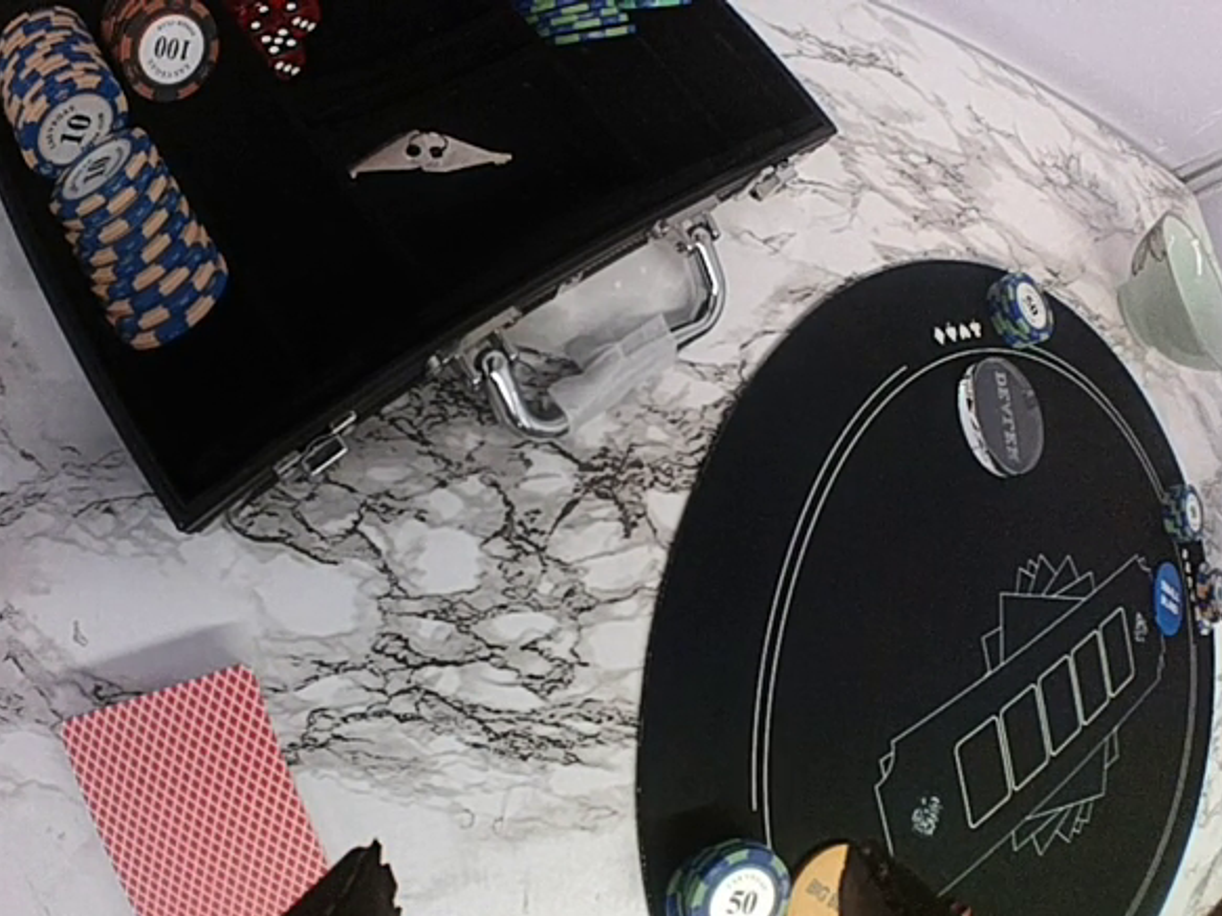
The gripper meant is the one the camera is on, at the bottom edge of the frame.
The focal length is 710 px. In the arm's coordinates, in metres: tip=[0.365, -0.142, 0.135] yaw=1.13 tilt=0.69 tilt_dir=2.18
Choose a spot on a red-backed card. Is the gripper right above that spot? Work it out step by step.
Red-backed card: pixel (198, 808)
Where the gripper would land: (463, 747)
Offset right in the picture ≈ -0.081 m
Offset up in the picture ≈ -0.015 m
Picture right, in the arm's axes = (cos(yaw), sin(yaw)) = (cos(1.13), sin(1.13)) = (0.427, 0.904)
Picture up, in the arm's axes = (-sin(yaw), cos(yaw)) = (-0.904, 0.427)
Move = offset right × picture right + offset up × picture up = -0.081 × (0.427, 0.904) + (-0.015) × (-0.904, 0.427) = (-0.021, -0.080) m
Goal = tip + move = (0.365, -0.142) + (-0.021, -0.080) = (0.344, -0.222) m
Length of the move = √((-0.021)² + (-0.080)²) = 0.083 m
Lined up (within 0.02 m)? 0.083 ≥ 0.02, so no
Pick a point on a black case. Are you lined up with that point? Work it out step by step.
Black case: pixel (369, 273)
Where the gripper would land: (463, 747)
Offset right in the picture ≈ -0.035 m
Offset up in the picture ≈ 0.143 m
Picture right, in the arm's axes = (cos(yaw), sin(yaw)) = (cos(1.13), sin(1.13)) = (0.427, 0.904)
Picture up, in the arm's axes = (-sin(yaw), cos(yaw)) = (-0.904, 0.427)
Move = offset right × picture right + offset up × picture up = -0.035 × (0.427, 0.904) + 0.143 × (-0.904, 0.427) = (-0.144, 0.029) m
Goal = tip + move = (0.365, -0.142) + (-0.144, 0.029) = (0.221, -0.113) m
Length of the move = √((-0.144)² + 0.029²) = 0.147 m
Lined up (within 0.02 m)? 0.147 ≥ 0.02, so no
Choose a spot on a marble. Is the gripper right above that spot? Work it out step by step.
Marble: pixel (434, 608)
Where the gripper would land: (463, 747)
Offset right in the picture ≈ -0.008 m
Offset up in the picture ≈ 0.044 m
Picture right, in the arm's axes = (cos(yaw), sin(yaw)) = (cos(1.13), sin(1.13)) = (0.427, 0.904)
Picture up, in the arm's axes = (-sin(yaw), cos(yaw)) = (-0.904, 0.427)
Move = offset right × picture right + offset up × picture up = -0.008 × (0.427, 0.904) + 0.044 × (-0.904, 0.427) = (-0.043, 0.012) m
Goal = tip + move = (0.365, -0.142) + (-0.043, 0.012) = (0.322, -0.130) m
Length of the move = √((-0.043)² + 0.012²) = 0.045 m
Lined up (within 0.02 m)? 0.045 ≥ 0.02, so no
